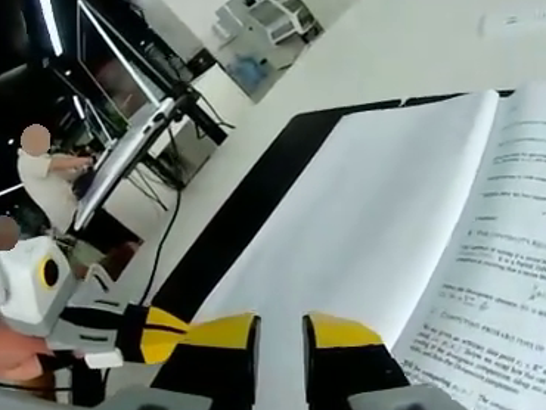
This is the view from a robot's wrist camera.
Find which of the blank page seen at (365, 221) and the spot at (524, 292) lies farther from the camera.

The blank page seen at (365, 221) is farther.

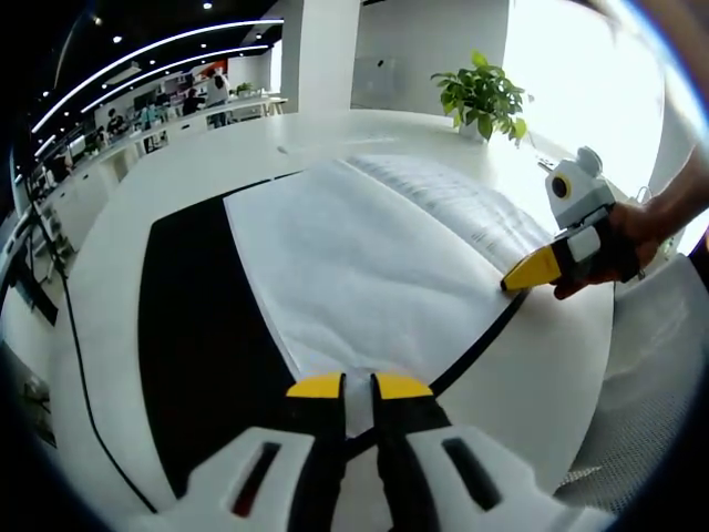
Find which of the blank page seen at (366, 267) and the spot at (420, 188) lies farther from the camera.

The spot at (420, 188) is farther.

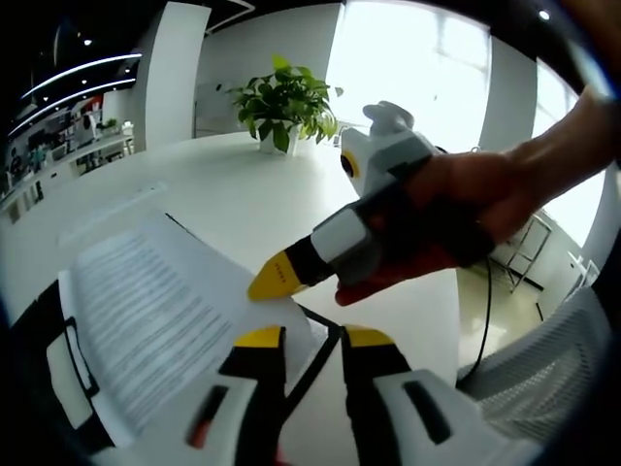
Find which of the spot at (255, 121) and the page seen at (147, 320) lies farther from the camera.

The spot at (255, 121) is farther.

